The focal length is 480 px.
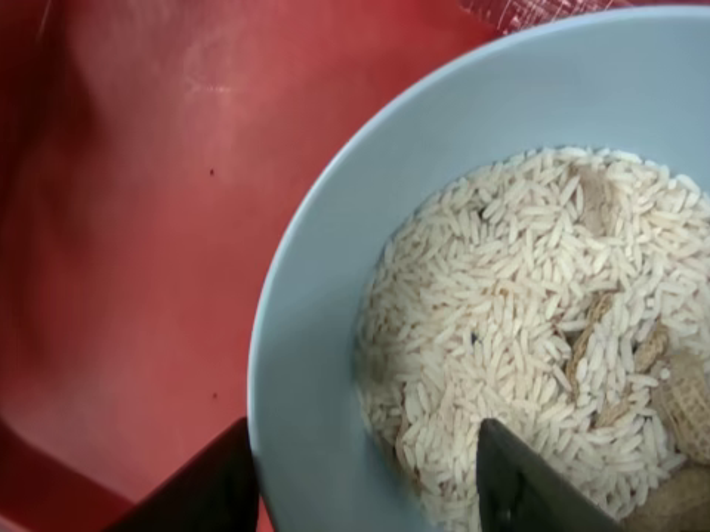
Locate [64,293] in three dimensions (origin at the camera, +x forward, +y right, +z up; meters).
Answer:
(0.145, -0.087, -0.008)

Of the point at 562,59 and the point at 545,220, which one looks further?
the point at 545,220

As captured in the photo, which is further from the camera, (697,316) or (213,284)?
(213,284)

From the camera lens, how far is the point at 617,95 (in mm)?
83

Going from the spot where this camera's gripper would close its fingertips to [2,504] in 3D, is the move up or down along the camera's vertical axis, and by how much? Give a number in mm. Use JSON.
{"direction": "down", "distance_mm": 33}

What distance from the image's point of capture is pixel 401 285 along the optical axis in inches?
4.32

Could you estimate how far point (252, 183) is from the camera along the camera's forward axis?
0.434 ft

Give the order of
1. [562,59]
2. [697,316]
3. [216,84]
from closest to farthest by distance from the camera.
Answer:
[562,59]
[697,316]
[216,84]

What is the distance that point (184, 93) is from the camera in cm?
13.5

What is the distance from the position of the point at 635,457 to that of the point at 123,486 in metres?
0.138

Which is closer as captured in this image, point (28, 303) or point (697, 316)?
point (697, 316)

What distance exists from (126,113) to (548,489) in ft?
0.457

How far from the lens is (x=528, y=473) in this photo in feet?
0.224

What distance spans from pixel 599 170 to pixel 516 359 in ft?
0.144

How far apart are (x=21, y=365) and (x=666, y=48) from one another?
0.180 m

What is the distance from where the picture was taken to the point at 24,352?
0.148 metres

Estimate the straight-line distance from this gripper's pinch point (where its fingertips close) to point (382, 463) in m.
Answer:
0.019

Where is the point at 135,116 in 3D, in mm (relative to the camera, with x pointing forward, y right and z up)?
(138, -63, 43)

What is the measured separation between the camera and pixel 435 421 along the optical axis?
10.7 cm

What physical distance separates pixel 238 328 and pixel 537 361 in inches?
3.10

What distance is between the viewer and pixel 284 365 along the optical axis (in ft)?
0.295

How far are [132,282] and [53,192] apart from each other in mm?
37

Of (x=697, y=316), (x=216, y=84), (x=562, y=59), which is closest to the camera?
(x=562, y=59)

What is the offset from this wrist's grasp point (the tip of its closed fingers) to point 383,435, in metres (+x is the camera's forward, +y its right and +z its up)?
(0.016, 0.004, -0.005)

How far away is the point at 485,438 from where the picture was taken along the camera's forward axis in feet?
0.283

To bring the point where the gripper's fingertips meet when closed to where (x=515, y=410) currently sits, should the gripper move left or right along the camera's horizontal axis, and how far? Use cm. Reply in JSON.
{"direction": "right", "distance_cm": 3.2}

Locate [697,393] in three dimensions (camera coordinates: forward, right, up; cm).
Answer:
(9.5, 7.0, -2.6)
